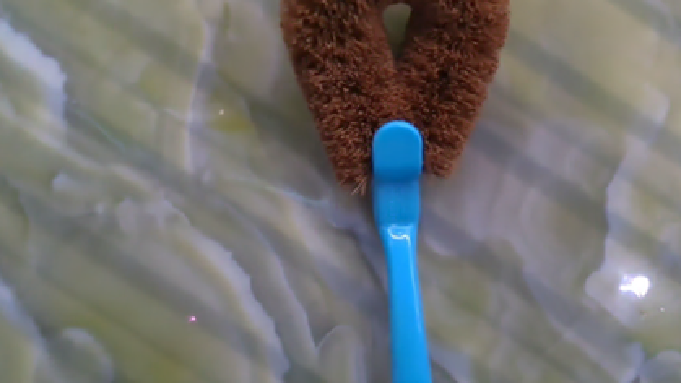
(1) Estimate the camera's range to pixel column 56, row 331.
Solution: 30.2 centimeters
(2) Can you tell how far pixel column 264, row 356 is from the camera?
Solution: 29.7 centimeters
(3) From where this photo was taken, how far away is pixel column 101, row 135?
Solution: 30.1 centimeters
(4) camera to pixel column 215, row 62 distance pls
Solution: 29.9 centimeters
